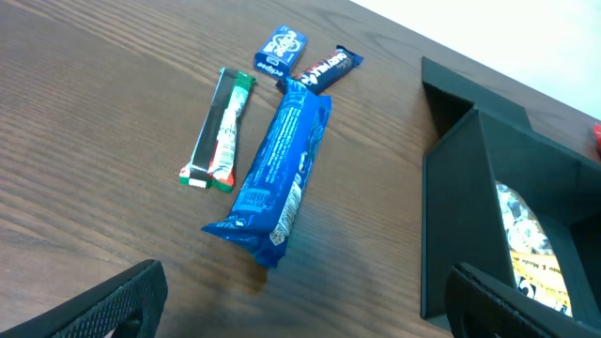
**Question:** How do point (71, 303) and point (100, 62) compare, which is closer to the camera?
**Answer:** Point (71, 303).

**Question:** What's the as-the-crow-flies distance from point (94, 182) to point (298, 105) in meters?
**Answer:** 0.160 m.

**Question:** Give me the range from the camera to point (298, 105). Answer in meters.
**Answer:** 0.256 m.

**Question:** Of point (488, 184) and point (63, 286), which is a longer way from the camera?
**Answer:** Point (488, 184).

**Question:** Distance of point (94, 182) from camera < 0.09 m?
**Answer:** No.

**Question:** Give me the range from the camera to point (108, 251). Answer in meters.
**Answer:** 0.186 m.

